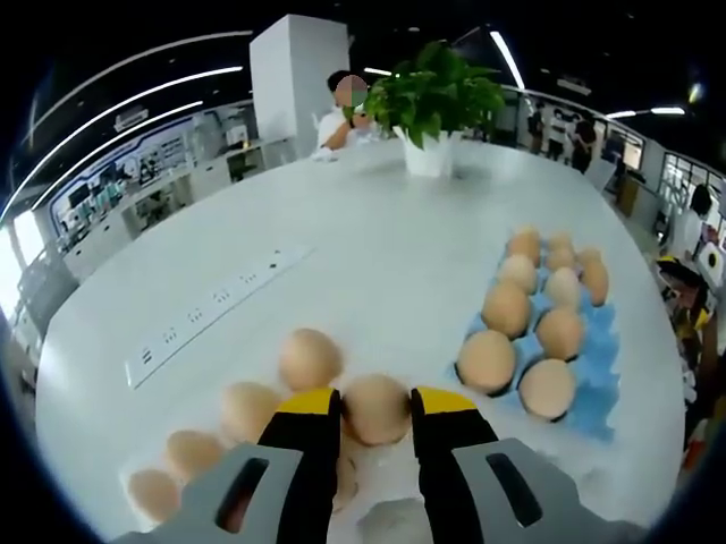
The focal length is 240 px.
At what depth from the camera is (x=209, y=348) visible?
19.0cm

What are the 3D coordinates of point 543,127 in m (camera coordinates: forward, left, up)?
(3.665, -4.010, 3.472)

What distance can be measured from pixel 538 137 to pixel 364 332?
6.313 metres

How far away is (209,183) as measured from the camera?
6.110ft

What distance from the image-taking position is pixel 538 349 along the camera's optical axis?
0.436 ft

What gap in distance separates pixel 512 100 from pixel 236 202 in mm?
6589

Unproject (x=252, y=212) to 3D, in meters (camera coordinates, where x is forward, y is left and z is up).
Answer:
(0.453, 0.250, 0.137)

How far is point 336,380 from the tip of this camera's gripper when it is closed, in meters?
0.023

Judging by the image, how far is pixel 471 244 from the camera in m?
0.307

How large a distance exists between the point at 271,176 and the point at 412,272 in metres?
0.667

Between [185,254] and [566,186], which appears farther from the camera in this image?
[566,186]

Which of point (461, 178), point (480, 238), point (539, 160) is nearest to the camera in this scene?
point (480, 238)

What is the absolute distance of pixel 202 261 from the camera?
0.317 m

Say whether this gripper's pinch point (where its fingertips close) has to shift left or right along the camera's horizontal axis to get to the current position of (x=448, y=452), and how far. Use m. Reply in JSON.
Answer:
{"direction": "right", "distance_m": 0.027}

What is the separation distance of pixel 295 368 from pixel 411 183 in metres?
0.503

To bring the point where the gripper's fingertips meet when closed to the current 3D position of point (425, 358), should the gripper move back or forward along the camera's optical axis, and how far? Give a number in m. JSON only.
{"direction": "forward", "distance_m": 0.055}

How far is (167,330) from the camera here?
0.205m

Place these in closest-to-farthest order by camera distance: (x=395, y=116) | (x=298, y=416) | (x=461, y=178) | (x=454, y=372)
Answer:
(x=298, y=416) → (x=454, y=372) → (x=395, y=116) → (x=461, y=178)

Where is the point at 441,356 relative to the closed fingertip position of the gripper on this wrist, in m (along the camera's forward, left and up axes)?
(0.055, -0.059, -0.013)

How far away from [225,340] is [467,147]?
127.7 cm

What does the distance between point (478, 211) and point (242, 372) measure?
1.398ft

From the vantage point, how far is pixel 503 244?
0.306 m

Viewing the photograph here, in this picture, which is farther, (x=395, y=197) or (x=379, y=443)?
(x=395, y=197)

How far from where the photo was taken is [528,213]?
15.45 inches

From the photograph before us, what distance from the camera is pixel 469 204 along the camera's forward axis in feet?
1.366

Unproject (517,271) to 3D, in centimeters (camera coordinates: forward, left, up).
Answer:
(17.5, -12.3, 0.5)

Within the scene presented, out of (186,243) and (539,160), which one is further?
(539,160)
